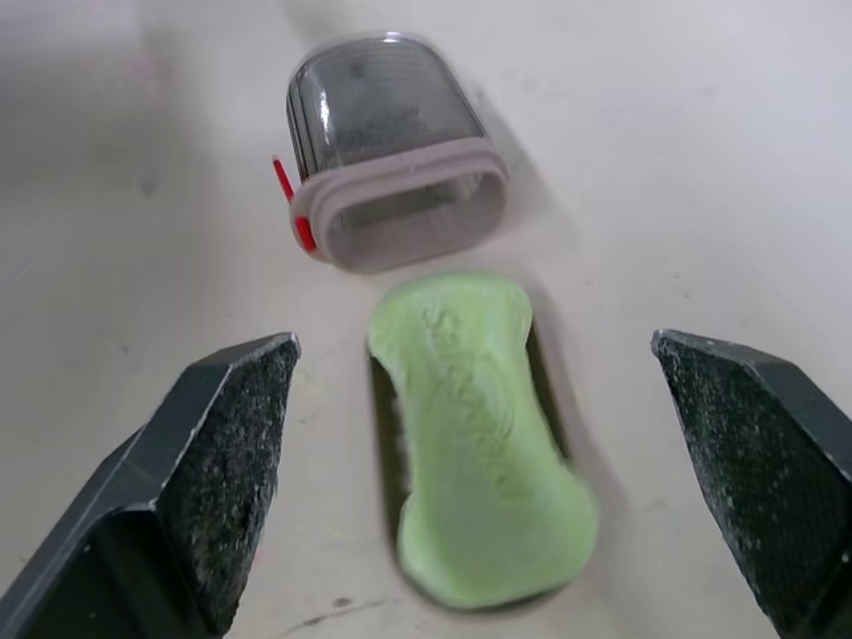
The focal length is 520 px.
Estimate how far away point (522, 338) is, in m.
0.158
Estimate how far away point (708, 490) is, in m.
0.085
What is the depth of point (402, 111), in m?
0.182
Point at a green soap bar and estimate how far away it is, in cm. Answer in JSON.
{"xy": [498, 519], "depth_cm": 12.6}
